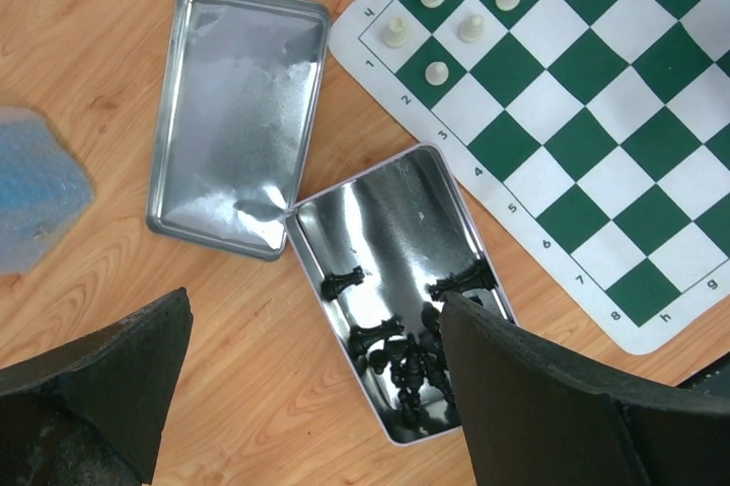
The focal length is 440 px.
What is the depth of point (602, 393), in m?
0.068
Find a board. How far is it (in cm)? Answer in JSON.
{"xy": [581, 120], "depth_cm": 30.3}
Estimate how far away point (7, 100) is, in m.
0.370
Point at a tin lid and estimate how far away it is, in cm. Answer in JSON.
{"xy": [246, 53], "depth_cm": 33.0}
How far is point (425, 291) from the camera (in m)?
0.338
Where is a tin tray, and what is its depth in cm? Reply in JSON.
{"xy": [387, 223], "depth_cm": 33.4}
